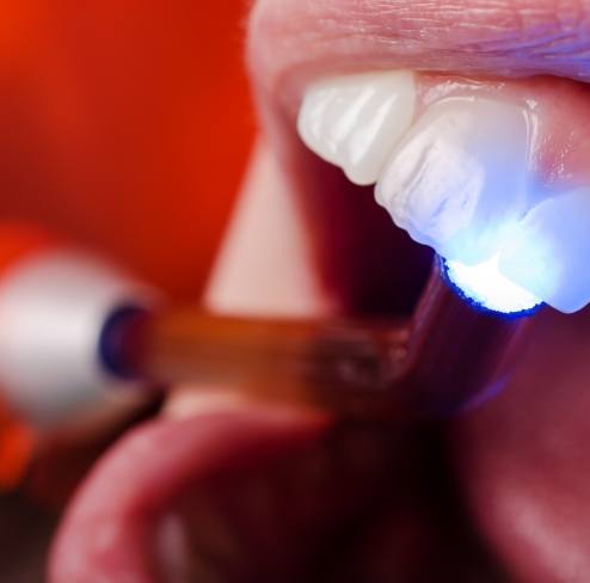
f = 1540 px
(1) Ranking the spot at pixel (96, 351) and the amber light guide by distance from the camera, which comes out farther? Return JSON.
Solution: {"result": "spot at pixel (96, 351)"}
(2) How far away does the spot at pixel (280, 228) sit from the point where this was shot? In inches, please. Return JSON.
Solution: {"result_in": 6.9}
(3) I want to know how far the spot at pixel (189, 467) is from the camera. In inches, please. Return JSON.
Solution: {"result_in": 6.4}
